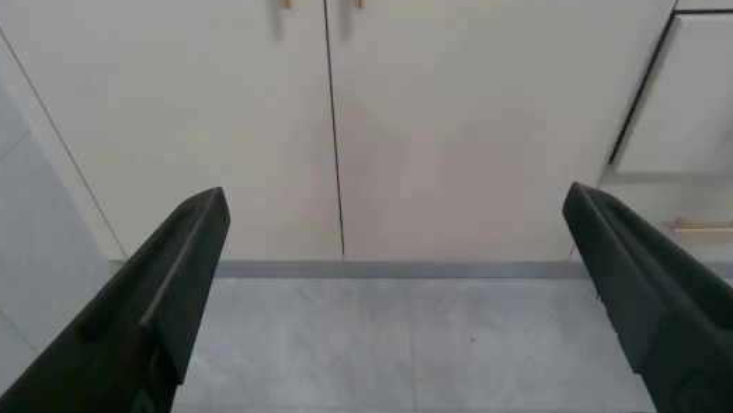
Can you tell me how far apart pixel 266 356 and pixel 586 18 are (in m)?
0.73

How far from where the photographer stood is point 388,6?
531 millimetres

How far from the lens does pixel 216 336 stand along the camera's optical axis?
848 mm

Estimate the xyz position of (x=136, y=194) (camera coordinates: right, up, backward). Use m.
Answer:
(-0.369, 0.019, -0.720)

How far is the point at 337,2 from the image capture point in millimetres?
527

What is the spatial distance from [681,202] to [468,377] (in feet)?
1.53

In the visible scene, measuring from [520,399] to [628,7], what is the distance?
61.1 centimetres

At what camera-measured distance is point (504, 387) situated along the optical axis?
0.78m

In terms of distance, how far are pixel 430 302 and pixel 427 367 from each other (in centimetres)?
13.6

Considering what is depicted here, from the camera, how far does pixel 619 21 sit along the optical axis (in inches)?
21.41

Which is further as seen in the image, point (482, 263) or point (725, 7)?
point (482, 263)

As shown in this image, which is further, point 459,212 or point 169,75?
point 459,212

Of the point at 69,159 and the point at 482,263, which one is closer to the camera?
the point at 69,159

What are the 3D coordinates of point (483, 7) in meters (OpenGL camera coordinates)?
(0.137, 0.232, -0.532)

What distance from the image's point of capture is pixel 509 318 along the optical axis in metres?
0.87

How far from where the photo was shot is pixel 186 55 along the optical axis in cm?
56.7

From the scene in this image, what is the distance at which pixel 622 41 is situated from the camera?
561mm

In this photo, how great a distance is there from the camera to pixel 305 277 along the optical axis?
36.76 inches

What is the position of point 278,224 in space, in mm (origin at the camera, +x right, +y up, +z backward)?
(-151, -30, -776)

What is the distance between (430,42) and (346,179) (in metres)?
0.24

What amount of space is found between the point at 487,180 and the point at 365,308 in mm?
357
